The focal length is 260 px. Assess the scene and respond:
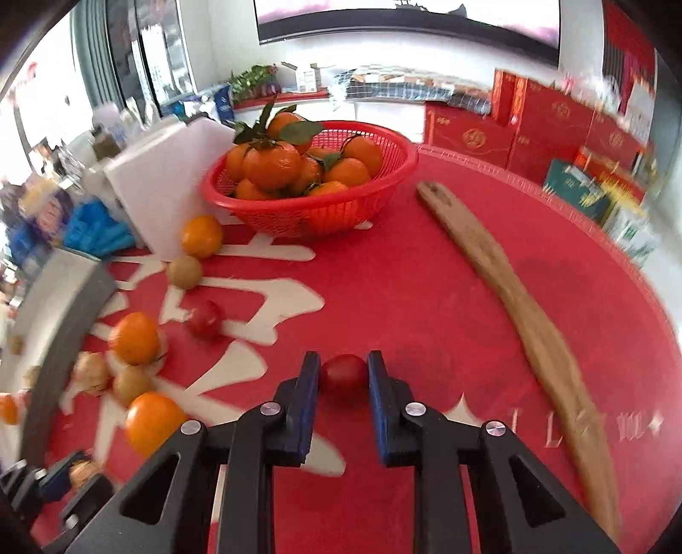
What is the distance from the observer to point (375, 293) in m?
0.158

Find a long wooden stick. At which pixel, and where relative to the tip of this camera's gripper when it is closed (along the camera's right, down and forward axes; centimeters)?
(524, 311), offset (10.8, -2.4, 0.2)

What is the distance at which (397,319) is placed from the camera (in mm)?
145

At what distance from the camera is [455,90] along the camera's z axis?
95.4 centimetres

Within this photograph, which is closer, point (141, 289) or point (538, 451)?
point (538, 451)

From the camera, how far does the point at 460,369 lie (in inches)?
4.88

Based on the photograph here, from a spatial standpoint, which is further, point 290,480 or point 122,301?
point 122,301

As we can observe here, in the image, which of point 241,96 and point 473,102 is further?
point 241,96

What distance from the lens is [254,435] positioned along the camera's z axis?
0.212 feet

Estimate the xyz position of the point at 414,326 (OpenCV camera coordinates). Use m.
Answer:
(0.040, 0.019, 0.142)

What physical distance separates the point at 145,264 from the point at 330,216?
0.183 m

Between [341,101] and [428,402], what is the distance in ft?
4.780

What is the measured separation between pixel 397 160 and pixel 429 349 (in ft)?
0.496

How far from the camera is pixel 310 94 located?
1220 mm

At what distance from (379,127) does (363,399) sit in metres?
0.226

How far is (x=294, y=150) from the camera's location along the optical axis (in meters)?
0.161

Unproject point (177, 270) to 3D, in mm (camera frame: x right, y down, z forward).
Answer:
(-115, -15, 156)

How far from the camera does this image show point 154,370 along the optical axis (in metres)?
0.130

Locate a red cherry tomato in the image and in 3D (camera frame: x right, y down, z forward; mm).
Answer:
[344, 377], at (1, 37, 109)
